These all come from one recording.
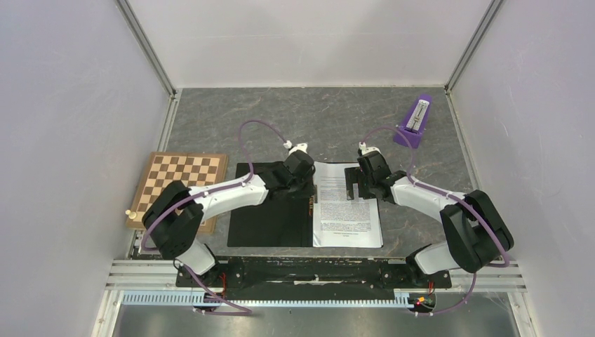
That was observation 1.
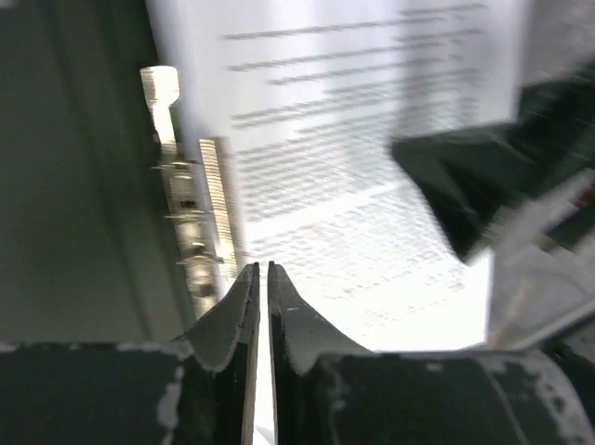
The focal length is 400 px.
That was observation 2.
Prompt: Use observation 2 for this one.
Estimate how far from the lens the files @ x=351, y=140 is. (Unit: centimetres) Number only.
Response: 22.9

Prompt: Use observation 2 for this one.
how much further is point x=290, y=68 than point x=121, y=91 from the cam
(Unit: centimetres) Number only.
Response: 3.2

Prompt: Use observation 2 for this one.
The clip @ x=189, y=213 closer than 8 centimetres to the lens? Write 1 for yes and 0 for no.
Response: 0

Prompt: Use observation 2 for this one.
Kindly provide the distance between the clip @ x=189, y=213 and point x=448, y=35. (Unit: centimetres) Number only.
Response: 18.3

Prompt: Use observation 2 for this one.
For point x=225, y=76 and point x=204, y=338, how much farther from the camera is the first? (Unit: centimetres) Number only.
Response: 10.6

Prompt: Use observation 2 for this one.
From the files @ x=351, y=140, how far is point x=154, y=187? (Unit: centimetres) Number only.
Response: 11.1

